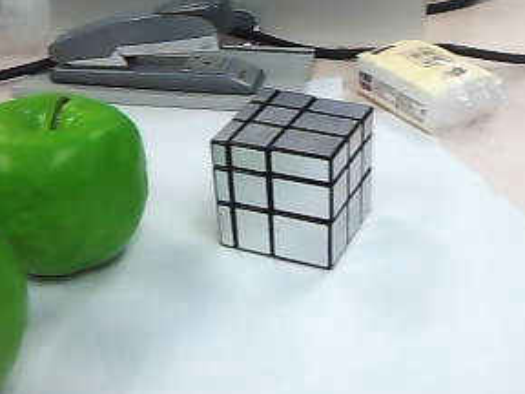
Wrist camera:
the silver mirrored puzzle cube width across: 3 inches
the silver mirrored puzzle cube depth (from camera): 14 inches
